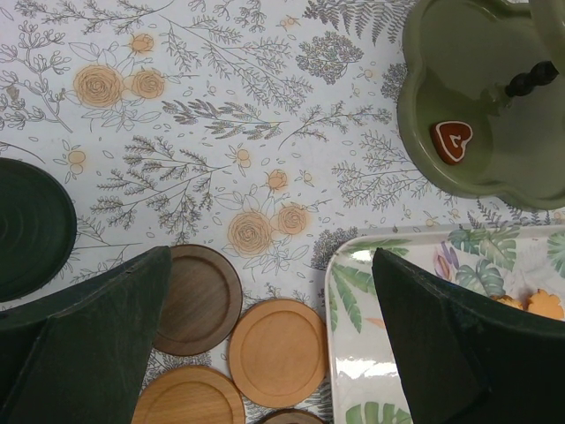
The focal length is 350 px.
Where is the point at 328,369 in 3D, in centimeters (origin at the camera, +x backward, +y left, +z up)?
(-30.2, -4.7, -13.5)

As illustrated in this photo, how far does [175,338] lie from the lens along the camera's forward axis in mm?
276

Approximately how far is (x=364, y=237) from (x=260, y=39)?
0.707ft

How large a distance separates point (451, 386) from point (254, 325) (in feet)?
0.729

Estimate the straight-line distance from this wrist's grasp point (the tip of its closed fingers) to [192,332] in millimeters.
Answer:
165

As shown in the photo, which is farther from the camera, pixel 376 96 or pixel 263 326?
pixel 376 96

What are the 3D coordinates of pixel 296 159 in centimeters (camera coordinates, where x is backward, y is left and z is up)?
(-32.8, -1.9, 5.3)

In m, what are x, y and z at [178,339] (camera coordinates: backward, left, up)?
(-0.277, 0.078, -0.100)

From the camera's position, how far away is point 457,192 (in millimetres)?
357

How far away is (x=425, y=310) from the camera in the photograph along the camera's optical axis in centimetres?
10.0

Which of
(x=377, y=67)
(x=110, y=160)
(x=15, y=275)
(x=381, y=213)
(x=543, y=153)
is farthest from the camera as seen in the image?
(x=543, y=153)

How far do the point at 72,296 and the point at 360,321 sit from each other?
27.1cm

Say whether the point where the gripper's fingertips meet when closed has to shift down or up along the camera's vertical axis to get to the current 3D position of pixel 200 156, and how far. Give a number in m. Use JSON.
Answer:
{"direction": "up", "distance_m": 0.070}

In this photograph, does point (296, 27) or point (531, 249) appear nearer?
point (296, 27)

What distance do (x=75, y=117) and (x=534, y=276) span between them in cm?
47.4

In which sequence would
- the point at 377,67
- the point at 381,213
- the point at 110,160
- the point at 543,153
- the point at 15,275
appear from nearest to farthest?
the point at 15,275 → the point at 110,160 → the point at 381,213 → the point at 377,67 → the point at 543,153

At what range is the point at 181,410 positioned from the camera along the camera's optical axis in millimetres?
270

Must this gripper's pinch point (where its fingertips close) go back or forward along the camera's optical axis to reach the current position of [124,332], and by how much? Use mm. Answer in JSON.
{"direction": "back", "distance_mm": 44}

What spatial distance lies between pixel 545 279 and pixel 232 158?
13.95 inches

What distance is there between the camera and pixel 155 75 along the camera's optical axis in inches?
12.14

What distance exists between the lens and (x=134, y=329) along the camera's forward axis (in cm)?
11.3

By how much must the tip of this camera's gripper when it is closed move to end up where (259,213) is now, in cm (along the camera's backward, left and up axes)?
(-16.3, 1.3, 2.0)

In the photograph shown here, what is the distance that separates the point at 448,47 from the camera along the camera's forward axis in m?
0.385

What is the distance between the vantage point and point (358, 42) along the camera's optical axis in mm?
364

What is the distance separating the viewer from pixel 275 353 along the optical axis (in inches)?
11.52

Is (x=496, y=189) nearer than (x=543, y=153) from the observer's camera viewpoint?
Yes

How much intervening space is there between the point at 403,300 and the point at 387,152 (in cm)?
26.4
